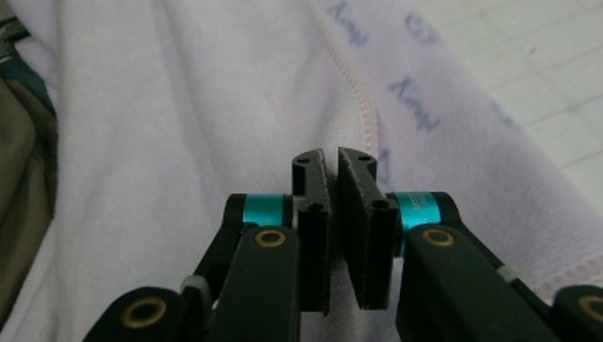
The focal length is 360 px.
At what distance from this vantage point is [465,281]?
0.059 meters

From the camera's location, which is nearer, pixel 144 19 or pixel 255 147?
pixel 255 147

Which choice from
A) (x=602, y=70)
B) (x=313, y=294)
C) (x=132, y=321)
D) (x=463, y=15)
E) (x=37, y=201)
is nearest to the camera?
(x=132, y=321)

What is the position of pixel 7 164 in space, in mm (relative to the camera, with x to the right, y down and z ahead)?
(-194, -4, 233)

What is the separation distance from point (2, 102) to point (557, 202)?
350 mm

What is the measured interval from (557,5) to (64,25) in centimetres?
25.1

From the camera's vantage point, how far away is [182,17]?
0.604ft

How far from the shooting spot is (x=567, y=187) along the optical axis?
0.395 feet

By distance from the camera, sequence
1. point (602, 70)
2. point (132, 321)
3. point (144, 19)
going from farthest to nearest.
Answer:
1. point (144, 19)
2. point (602, 70)
3. point (132, 321)

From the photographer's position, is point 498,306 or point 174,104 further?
point 174,104

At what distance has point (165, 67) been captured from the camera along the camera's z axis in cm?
18.3

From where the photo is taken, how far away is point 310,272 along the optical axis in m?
0.081

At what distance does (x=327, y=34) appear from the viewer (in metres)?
0.169

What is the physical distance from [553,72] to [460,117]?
0.048 metres

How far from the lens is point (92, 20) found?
0.659 ft

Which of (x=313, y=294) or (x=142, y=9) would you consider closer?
(x=313, y=294)

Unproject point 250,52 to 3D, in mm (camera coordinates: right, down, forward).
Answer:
(-24, -57, 172)

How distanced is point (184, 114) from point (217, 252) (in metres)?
0.112

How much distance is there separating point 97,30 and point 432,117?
0.602ft

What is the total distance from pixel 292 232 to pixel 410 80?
0.339 feet

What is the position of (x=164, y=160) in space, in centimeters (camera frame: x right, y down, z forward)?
(-6.2, -0.5, 16.2)

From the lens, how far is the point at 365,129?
0.133 metres

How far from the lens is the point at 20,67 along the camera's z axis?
32.4 cm
